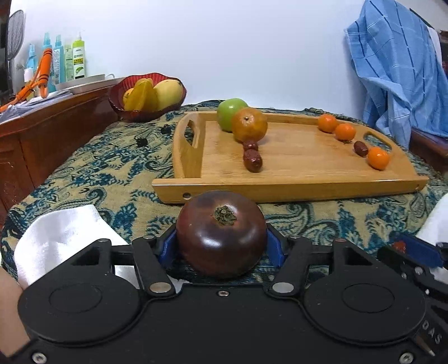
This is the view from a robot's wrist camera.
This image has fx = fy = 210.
1. To pick up the dark purple-brown fruit, how wide is it across? A rough figure will do.
2 inches
2. From the blue-and-tan paisley cloth located at column 112, row 168, how far is the wooden tray located at column 294, row 185? A rough figure will do.
9 inches
3. Which one is closer up, the blue-and-tan paisley cloth or the wooden tray?
the wooden tray
